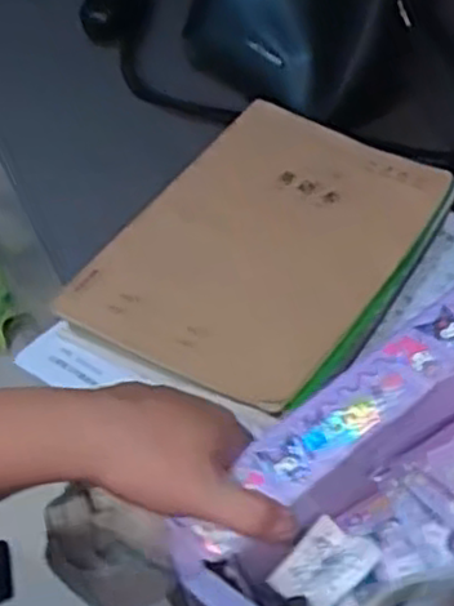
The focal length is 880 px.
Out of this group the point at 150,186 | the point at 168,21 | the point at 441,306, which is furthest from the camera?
the point at 168,21

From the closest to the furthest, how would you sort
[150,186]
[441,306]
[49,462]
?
[49,462] < [441,306] < [150,186]

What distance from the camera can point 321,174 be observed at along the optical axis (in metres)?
0.658

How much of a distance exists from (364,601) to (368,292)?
20.5 centimetres

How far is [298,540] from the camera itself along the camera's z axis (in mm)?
480

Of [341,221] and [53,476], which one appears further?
[341,221]

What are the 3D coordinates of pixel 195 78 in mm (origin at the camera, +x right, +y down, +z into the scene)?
(-26, -192, 762)

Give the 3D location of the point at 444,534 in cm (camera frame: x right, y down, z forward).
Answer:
(12.1, 12.8, 47.8)

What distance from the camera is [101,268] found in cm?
60.7

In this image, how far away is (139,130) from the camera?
30.14 inches

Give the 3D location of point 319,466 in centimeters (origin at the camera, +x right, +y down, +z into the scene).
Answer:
(4.9, 8.7, 46.5)

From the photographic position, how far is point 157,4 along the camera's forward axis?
80.3 cm

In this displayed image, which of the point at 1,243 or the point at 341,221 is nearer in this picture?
the point at 341,221

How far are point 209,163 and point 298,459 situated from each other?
28.5 centimetres

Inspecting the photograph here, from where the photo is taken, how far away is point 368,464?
50.7 centimetres

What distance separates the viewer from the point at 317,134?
690 millimetres

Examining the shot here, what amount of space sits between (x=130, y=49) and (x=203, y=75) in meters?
0.086

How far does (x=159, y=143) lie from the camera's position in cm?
74.7

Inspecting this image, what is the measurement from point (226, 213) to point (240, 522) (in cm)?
26.7

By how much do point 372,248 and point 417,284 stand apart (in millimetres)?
52

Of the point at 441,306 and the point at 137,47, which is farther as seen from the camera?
the point at 137,47

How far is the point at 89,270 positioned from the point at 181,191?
0.318ft

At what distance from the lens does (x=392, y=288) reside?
0.594 metres
